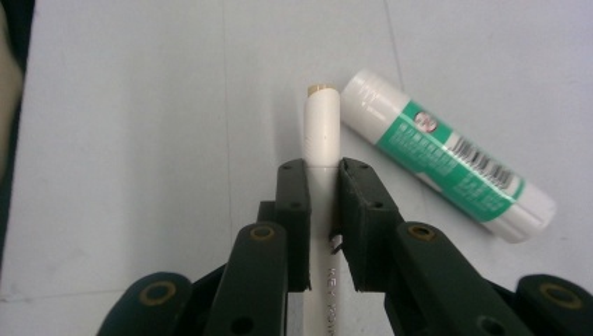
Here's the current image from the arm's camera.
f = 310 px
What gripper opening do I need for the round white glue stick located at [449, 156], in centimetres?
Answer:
Roughly 2.5 cm.
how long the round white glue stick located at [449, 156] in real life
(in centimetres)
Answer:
Maybe 9.8 cm.
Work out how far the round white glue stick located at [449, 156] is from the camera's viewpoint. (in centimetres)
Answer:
12.5 cm from the camera.
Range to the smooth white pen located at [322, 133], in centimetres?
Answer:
About 9.6 cm from the camera.
